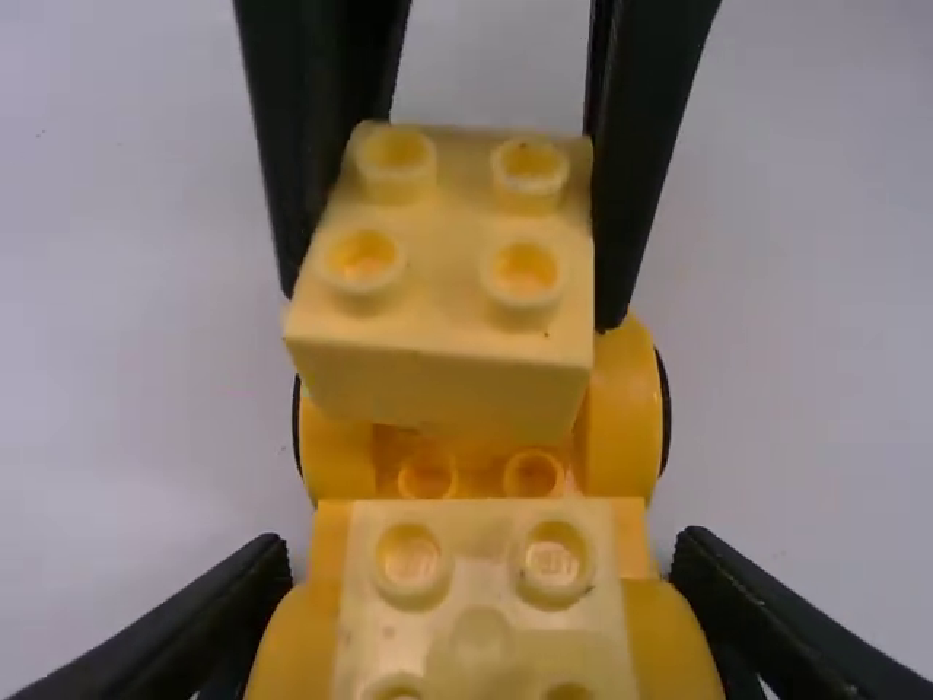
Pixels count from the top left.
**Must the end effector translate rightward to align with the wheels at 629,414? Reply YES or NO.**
YES

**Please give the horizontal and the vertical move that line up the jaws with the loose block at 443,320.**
0.4 cm left, 4.9 cm up

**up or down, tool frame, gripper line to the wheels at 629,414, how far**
3.0 cm up

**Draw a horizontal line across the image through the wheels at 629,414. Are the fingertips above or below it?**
below

